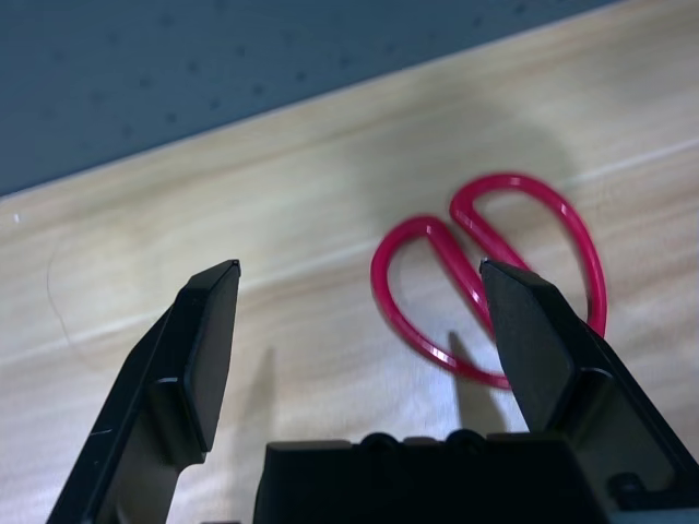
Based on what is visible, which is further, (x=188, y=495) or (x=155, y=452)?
(x=188, y=495)

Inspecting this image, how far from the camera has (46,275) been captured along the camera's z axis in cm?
22.2

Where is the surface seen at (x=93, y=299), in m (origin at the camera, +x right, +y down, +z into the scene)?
(-0.124, 0.017, 0.210)

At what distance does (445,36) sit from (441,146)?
5.3 centimetres

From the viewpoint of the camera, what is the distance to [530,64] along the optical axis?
223 mm

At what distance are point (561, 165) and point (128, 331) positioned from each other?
0.694 feet

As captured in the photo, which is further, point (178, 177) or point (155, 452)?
point (178, 177)

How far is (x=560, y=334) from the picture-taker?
8.7 cm

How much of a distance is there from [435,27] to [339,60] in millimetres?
48

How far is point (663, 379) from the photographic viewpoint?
14.5 cm

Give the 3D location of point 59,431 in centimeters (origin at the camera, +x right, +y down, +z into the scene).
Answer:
(-12.2, 7.1, 18.0)

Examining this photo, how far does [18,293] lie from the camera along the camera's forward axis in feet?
0.73

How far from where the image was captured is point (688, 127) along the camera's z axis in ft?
0.62

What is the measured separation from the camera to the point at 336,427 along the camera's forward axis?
15.8 cm

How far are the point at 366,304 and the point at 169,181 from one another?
132 millimetres

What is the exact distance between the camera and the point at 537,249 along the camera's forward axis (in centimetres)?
17.7

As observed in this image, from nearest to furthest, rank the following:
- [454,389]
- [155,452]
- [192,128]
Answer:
[155,452], [454,389], [192,128]

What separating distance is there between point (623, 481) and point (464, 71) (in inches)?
8.38

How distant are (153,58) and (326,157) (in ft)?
0.29

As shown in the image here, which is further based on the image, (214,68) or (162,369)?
(214,68)

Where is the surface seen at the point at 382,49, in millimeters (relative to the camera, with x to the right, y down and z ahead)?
(17, -102, 202)

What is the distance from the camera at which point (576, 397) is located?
83 millimetres

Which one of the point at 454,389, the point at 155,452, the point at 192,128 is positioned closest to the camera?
the point at 155,452
